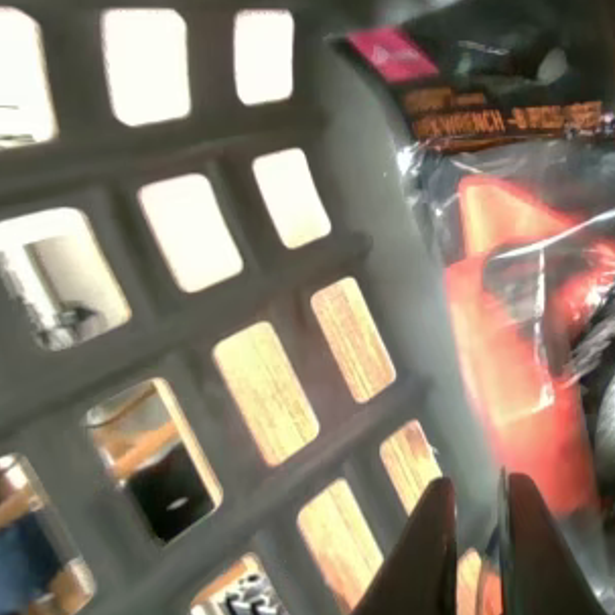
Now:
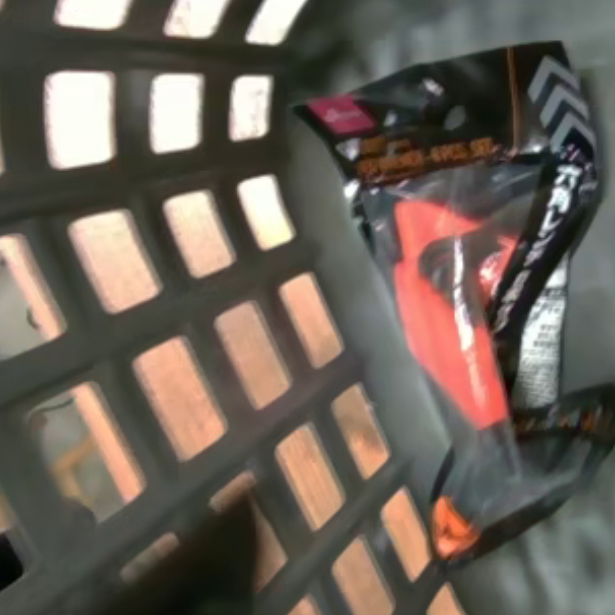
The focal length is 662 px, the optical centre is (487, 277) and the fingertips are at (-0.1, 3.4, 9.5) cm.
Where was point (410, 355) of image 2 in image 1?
[470, 395]
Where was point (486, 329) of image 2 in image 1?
[569, 373]
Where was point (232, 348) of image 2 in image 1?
[239, 383]
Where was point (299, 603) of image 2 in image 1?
out of view
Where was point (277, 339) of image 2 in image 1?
[304, 368]
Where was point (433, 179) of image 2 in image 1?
[516, 153]
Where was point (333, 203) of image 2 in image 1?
[385, 182]
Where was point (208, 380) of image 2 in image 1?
[200, 431]
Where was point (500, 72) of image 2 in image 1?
out of view
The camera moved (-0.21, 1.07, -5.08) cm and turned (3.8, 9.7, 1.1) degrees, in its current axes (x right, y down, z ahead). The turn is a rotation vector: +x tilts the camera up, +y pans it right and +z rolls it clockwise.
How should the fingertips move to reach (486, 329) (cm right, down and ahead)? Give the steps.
In image 1: (569, 373)
Lens distortion: small
Corrected for the turn = (569, 373) rotated by (-3.8, -9.7, -1.1) degrees = (459, 417)
Disparity in y = 417 - 329 = 88 px
Pixels from centre = 417 - 277 = 140 px
Depth = (focal length × move down - pixels from centre × move ahead) / disparity = (662 × 1.07 - 140 × (-5.08)) / 88 = (708.34 - (-711.2)) / 88 = 1419.54 / 88 = 16.1 cm
Right of the camera = (x - centre x) × depth / focal length = (486 - 487) × 16.1 / 662 = 0.0 cm
Down from the camera = (y - centre y) × depth / focal length = (329 - 277) × 16.1 / 662 = 1.3 cm
From the fingertips = (right, down, depth) - fingertips = (0.0, 1.3, 16.1) - (-0.1, 3.4, 9.5) = (0.1, -2.1, 6.6) cm
Between the fingers? no
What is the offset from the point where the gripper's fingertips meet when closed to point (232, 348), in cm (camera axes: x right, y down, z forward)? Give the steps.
In image 1: (239, 383)
Lens distortion: small
Corrected for the turn = (239, 383) rotated by (-3.8, -9.7, -1.1) degrees = (99, 446)
Disparity in x = 99 - 232 = -133 px
Pixels from centre = 99 - 487 = -388 px
Depth = (focal length × move right - pixels from centre × move ahead) / disparity = (662 × (-0.21) - (-388) × (-5.08)) / (-133) = (-139.02 - 1971.04) / (-133) = -2110.06 / (-133) = 15.9 cm
Right of the camera = (x - centre x) × depth / focal length = (232 - 487) × 15.9 / 662 = -6.1 cm
Down from the camera = (y - centre y) × depth / focal length = (348 - 277) × 15.9 / 662 = 1.7 cm
From the fingertips = (right, down, depth) - fingertips = (-6.1, 1.7, 15.9) - (-0.1, 3.4, 9.5) = (-6.0, -1.7, 6.4) cm
Between the fingers? no
